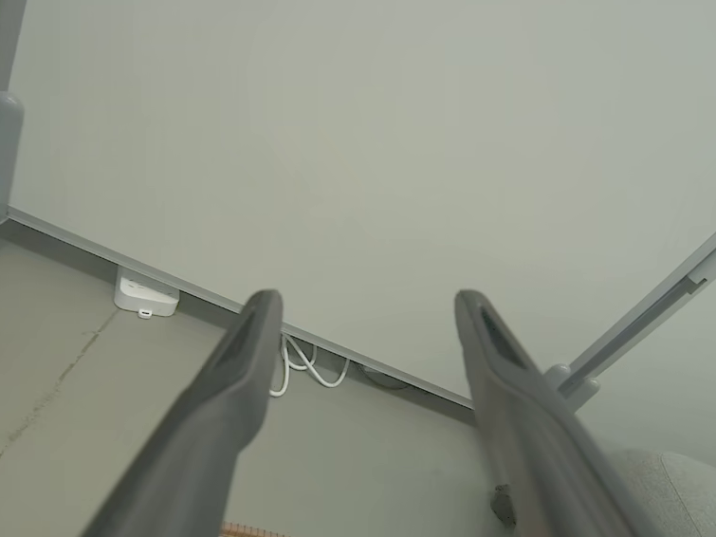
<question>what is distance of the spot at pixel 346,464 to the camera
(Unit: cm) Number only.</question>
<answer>73.7</answer>
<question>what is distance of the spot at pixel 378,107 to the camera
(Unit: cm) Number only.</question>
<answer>59.5</answer>
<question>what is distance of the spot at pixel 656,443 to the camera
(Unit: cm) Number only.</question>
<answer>95.2</answer>
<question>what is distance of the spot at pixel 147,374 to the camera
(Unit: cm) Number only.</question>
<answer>68.3</answer>
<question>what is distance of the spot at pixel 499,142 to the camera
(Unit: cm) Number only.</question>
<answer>61.6</answer>
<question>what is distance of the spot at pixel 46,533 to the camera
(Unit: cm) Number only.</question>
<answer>48.3</answer>
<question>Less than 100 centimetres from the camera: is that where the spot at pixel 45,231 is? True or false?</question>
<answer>true</answer>
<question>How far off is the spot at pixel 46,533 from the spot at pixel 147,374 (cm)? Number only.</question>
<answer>23.6</answer>
